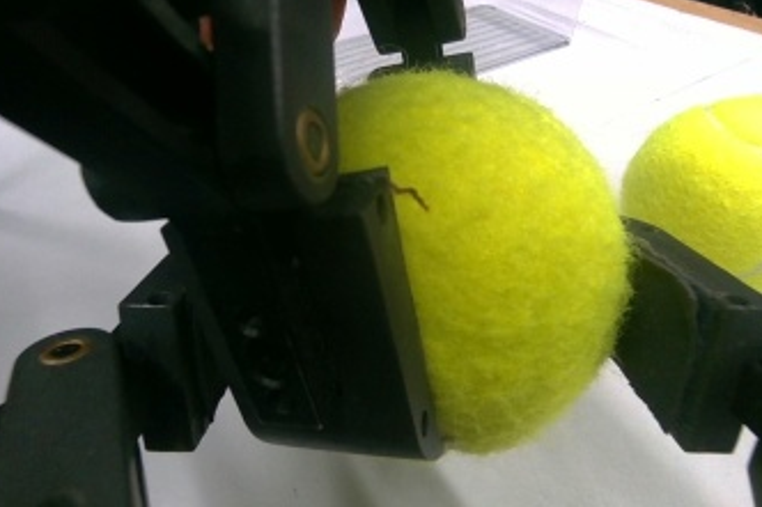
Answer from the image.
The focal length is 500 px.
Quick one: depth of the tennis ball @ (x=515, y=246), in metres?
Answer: Approximately 0.060 metres
